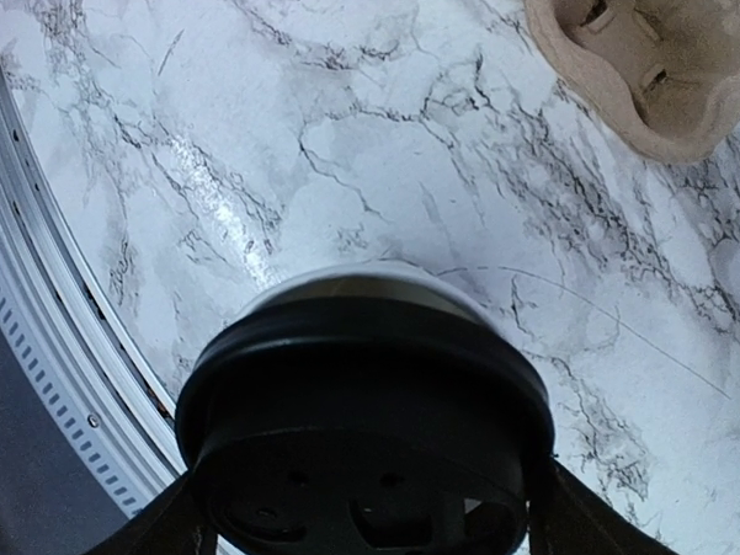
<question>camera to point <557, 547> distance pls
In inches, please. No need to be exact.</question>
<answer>Roughly 3in from the viewpoint.</answer>
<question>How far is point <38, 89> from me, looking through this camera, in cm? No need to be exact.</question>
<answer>That's 21cm.</answer>
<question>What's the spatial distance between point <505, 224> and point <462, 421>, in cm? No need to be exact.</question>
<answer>15cm or so.</answer>
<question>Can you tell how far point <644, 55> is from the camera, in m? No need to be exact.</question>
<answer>About 0.16m from the camera.</answer>
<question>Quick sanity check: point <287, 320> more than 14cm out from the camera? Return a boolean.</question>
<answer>False</answer>
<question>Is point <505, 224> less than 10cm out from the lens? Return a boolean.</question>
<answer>False</answer>
